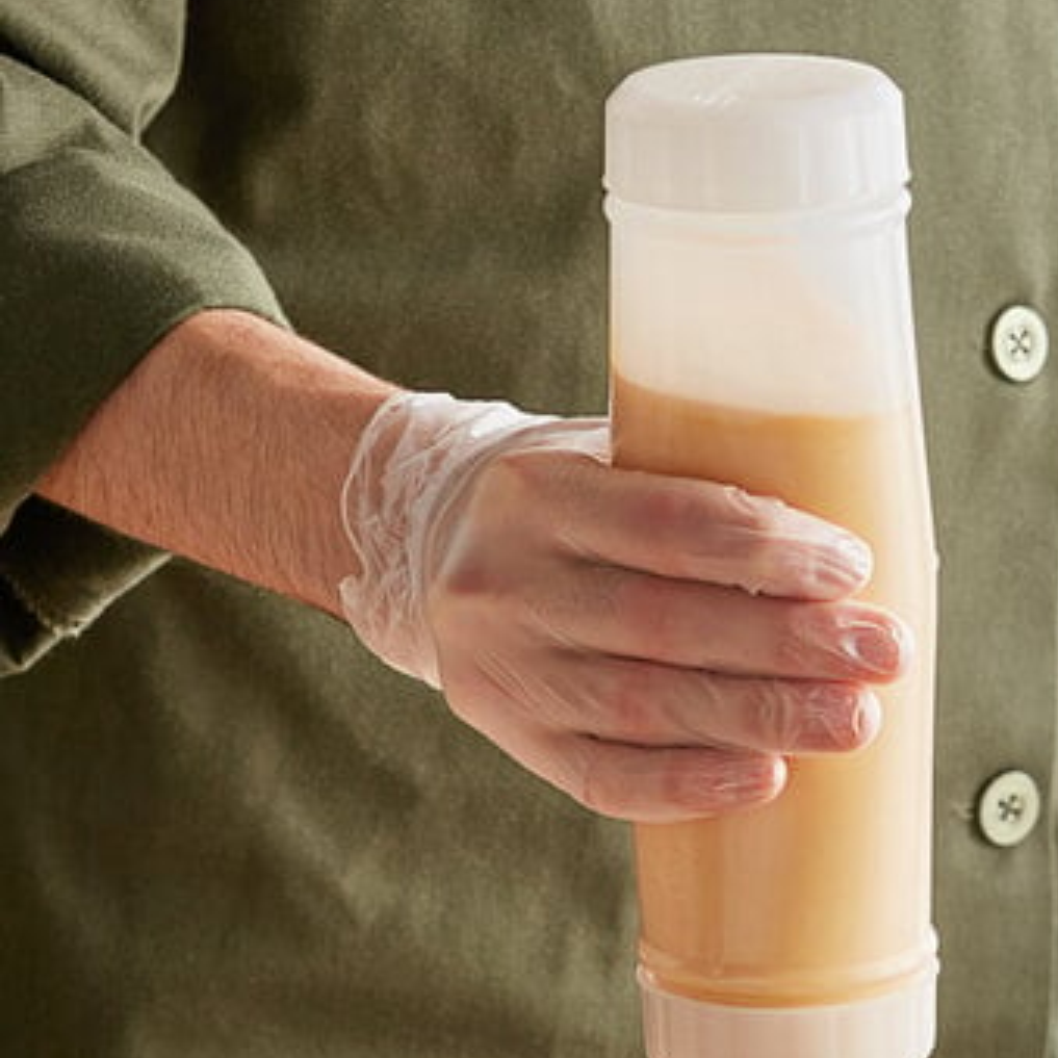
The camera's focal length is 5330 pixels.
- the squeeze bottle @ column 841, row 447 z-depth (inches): 44.6
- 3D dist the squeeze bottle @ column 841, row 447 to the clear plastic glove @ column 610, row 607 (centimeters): 7.6
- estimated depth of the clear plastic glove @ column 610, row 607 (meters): 1.178
